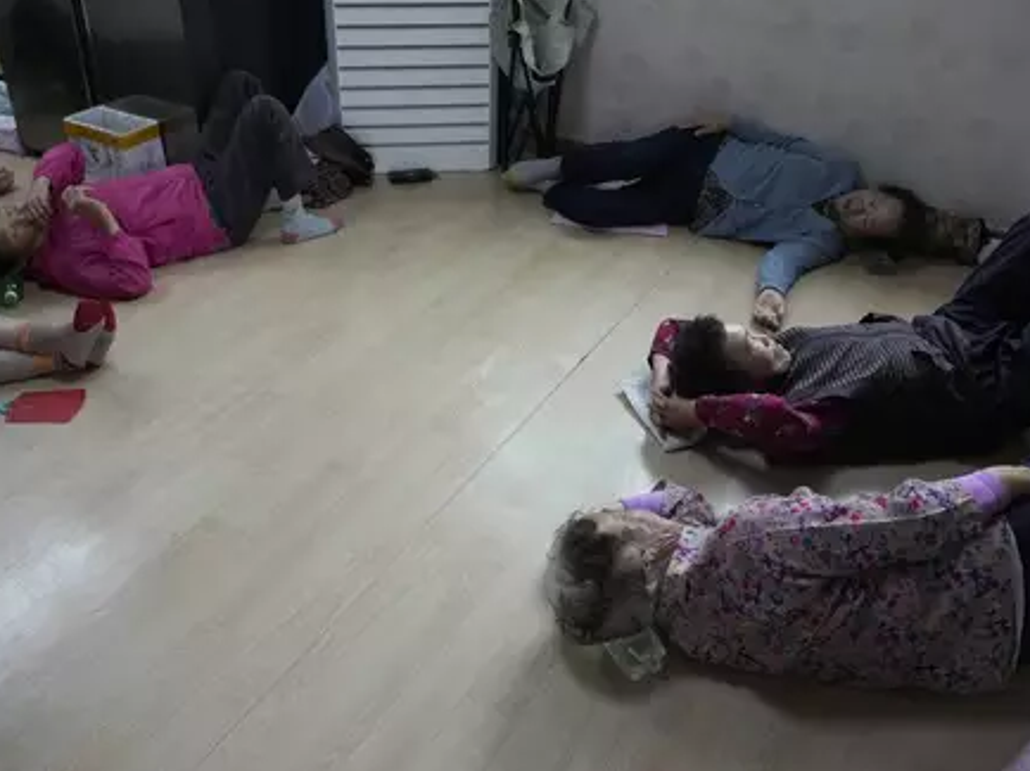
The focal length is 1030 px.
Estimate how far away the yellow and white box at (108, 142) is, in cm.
284.2
